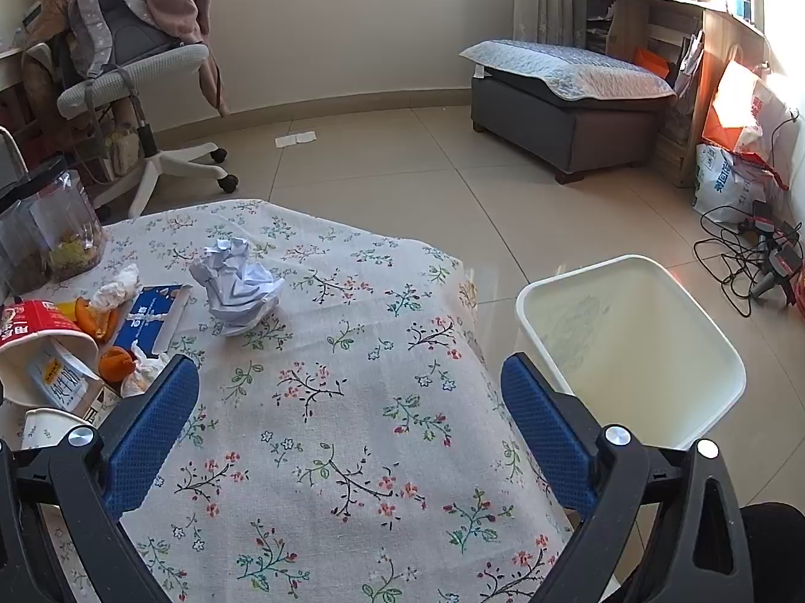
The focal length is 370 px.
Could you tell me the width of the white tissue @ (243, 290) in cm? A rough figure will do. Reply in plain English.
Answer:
The physical width of the white tissue @ (243, 290) comes out to 7 centimeters.
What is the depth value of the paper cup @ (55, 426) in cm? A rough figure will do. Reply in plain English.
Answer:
The estimated depth of the paper cup @ (55, 426) from the camera is 20 centimeters.
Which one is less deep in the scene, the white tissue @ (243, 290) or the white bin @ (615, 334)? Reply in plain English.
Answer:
Of the white tissue @ (243, 290) and the white bin @ (615, 334), the camera is closer to the white tissue.
